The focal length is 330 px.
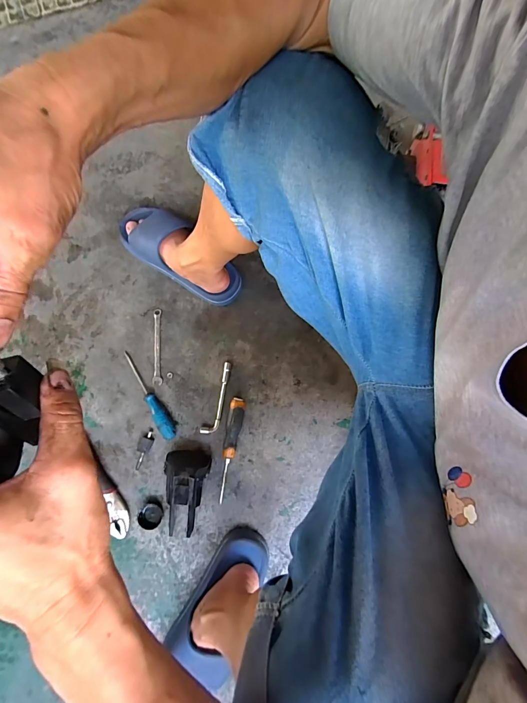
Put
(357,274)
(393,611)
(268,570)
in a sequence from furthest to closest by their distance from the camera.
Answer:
(268,570) → (357,274) → (393,611)

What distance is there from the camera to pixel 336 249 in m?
0.30

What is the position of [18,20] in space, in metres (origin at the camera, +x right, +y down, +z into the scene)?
(-0.580, -0.782, 0.787)

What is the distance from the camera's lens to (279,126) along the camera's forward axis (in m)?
0.25

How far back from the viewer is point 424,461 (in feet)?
1.07

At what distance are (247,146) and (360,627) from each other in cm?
35.8

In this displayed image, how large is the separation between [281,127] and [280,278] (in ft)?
0.50

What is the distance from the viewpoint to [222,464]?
639 millimetres

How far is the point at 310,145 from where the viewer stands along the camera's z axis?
0.829 ft

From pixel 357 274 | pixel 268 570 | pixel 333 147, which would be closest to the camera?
pixel 333 147

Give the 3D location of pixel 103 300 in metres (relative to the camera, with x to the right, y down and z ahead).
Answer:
(-0.332, -0.107, 0.693)

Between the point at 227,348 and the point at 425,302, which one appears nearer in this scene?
the point at 425,302

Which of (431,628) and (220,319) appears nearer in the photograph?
(431,628)

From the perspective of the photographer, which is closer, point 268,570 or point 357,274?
point 357,274

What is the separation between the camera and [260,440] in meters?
0.65

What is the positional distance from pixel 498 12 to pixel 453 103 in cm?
4.3

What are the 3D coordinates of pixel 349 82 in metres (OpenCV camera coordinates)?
(0.066, -0.206, 0.255)

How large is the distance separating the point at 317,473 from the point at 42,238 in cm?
60.0

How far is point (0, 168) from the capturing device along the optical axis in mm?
146

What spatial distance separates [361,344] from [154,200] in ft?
1.99

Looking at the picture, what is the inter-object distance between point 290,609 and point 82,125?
356 mm

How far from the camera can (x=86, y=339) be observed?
0.68 metres

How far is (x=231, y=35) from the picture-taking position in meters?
0.22
